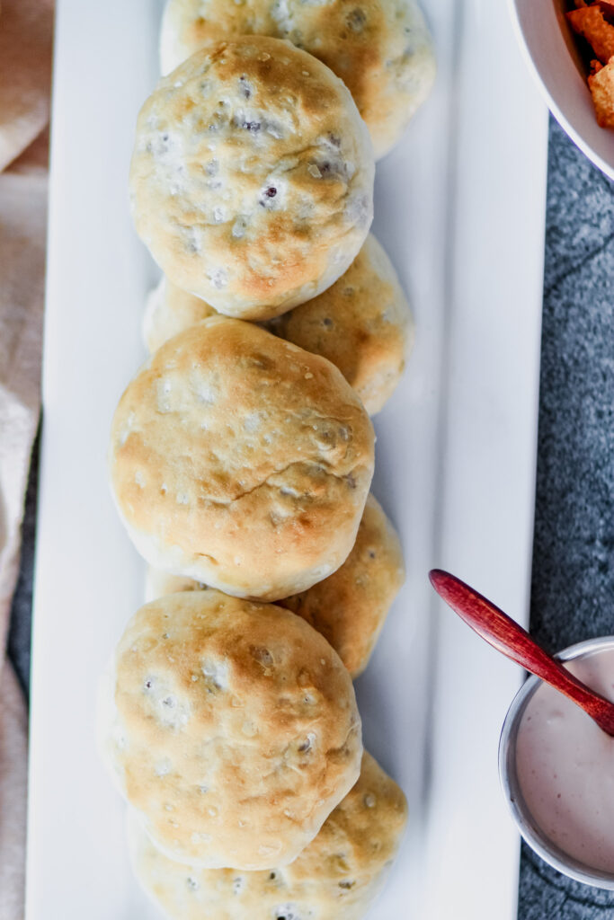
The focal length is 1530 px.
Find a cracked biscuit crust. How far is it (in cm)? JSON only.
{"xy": [253, 177], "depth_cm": 41.1}
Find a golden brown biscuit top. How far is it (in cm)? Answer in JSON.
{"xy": [243, 457], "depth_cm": 41.4}
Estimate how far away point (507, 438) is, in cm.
46.9
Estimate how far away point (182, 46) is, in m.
0.45
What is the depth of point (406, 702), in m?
0.47
